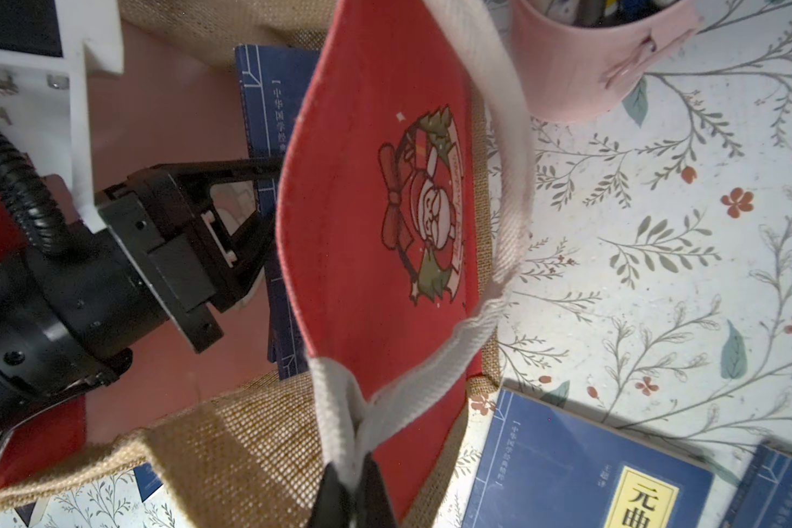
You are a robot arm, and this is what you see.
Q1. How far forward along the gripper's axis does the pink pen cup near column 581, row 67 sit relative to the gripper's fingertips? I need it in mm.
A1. 157

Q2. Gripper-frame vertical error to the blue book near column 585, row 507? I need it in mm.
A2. down 168

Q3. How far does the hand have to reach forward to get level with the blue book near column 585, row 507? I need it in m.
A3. 0.105

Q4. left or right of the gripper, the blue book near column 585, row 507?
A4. right

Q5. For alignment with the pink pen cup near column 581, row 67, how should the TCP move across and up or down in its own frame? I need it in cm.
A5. right 11.6, up 9.3

